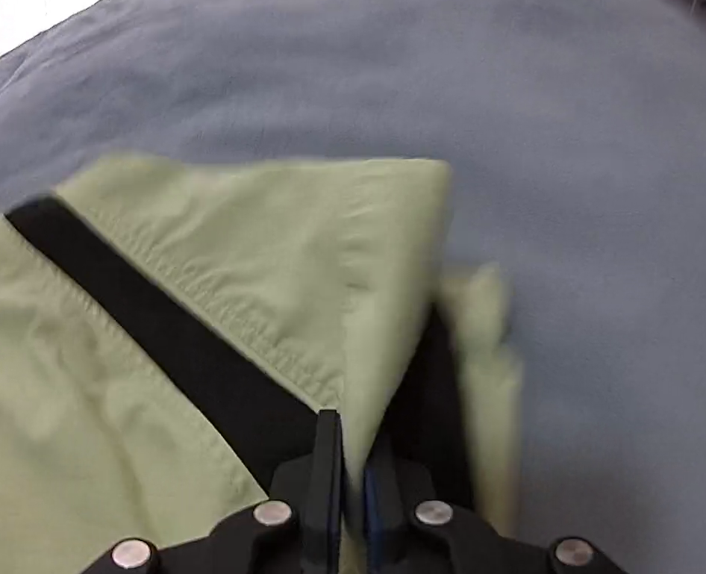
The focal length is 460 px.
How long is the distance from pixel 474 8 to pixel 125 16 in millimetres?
545

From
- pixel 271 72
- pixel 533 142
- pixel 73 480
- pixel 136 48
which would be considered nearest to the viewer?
pixel 73 480

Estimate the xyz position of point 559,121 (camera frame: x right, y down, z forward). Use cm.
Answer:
(11.7, -9.5, 23.0)

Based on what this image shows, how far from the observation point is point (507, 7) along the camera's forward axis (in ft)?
1.052

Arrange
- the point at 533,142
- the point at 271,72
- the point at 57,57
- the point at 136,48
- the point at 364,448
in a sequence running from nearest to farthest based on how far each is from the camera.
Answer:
1. the point at 364,448
2. the point at 533,142
3. the point at 271,72
4. the point at 136,48
5. the point at 57,57

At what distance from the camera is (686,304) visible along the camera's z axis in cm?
15.4

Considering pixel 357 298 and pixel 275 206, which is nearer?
pixel 357 298

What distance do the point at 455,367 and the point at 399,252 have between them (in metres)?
0.043

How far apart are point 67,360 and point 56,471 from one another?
0.143 feet

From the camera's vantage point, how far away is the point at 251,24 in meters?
0.393

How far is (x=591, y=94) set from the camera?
0.783 ft

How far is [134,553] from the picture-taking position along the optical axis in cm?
6.1

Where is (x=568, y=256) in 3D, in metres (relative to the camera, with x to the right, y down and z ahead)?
(0.092, -0.014, 0.181)

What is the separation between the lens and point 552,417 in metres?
0.145

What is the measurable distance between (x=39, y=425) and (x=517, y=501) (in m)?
0.171

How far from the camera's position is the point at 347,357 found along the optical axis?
0.415 ft

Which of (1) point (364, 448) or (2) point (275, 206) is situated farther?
(2) point (275, 206)

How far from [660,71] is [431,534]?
330 millimetres

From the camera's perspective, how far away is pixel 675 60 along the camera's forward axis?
0.814ft

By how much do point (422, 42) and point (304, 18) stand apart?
136 millimetres

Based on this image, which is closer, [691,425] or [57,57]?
[691,425]

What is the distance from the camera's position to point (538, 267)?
0.595 feet

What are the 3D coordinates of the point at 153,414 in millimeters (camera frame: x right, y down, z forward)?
(-66, 41, 136)
